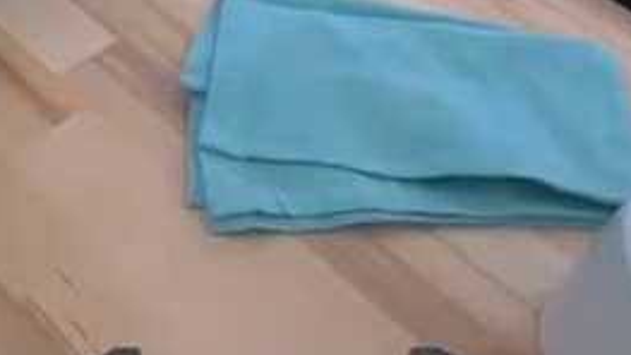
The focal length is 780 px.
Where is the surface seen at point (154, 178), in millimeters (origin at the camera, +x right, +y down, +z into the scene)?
(-75, 1, 357)

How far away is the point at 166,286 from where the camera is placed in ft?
1.060

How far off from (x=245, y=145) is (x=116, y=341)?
115mm

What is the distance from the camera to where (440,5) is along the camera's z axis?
1.551ft

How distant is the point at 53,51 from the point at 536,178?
0.246 meters

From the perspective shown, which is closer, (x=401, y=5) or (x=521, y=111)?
(x=521, y=111)

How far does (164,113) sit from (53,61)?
2.60 inches

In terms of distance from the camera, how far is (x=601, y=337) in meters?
0.303

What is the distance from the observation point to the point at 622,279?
0.289 meters

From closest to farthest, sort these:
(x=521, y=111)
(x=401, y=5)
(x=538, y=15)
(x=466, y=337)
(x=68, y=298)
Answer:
(x=68, y=298), (x=466, y=337), (x=521, y=111), (x=401, y=5), (x=538, y=15)

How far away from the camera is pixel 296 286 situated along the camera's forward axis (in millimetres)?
336

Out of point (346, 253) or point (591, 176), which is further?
point (591, 176)

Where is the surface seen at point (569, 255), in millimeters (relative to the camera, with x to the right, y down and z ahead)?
(116, 37, 376)

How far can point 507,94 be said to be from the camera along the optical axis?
42.0 cm

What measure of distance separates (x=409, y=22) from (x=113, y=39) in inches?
6.32

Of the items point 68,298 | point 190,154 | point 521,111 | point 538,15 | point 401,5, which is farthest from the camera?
point 538,15

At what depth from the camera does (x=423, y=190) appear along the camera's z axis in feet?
1.224

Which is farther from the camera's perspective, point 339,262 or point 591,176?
point 591,176

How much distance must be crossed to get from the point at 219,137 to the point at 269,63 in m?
0.056

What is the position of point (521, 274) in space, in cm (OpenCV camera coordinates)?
(9.2, 4.5, 36.4)

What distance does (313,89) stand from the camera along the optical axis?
396 mm

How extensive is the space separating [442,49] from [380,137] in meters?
0.078

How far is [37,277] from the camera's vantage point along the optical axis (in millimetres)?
313
